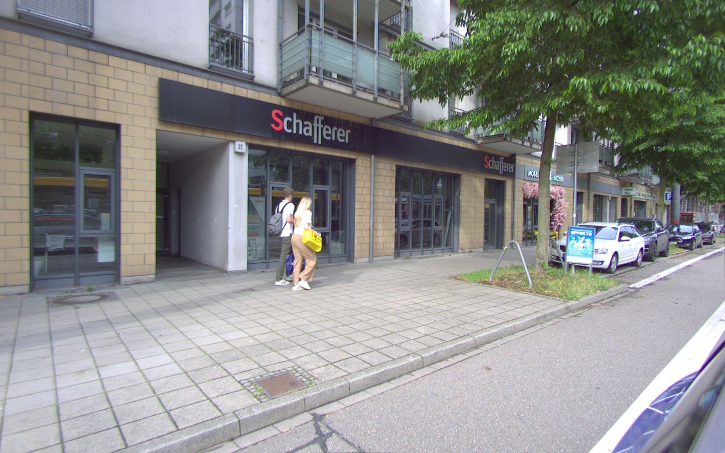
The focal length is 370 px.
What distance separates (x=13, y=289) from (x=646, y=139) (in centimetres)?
2485

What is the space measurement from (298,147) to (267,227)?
2953 millimetres

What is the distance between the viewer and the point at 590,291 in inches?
295

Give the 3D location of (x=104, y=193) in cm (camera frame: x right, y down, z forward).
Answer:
(-495, -53, 731)

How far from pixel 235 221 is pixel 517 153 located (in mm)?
13210

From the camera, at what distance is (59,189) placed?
8932 mm

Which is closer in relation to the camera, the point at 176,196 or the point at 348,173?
the point at 348,173

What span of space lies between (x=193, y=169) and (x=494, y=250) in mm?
11935

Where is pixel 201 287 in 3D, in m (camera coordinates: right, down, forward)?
(-2.95, 1.19, 7.07)

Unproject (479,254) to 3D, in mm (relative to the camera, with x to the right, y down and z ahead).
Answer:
(4508, 1146, 13894)

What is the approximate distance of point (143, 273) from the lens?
7.40 metres

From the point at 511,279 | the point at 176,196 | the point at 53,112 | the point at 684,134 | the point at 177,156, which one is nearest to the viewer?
the point at 53,112

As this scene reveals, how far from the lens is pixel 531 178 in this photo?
17.9 metres

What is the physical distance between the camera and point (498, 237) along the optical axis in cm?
1688

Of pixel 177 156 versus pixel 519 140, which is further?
pixel 519 140

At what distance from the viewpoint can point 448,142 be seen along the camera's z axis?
1345 centimetres

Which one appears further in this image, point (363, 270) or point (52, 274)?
point (363, 270)

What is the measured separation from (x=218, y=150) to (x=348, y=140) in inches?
137

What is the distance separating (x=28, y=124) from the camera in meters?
6.26

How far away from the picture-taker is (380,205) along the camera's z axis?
11569mm

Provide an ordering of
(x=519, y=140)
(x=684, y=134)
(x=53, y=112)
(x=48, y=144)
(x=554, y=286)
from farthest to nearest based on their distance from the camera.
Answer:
1. (x=684, y=134)
2. (x=519, y=140)
3. (x=48, y=144)
4. (x=554, y=286)
5. (x=53, y=112)

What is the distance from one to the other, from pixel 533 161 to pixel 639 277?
884 cm

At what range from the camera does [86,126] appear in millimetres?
7251
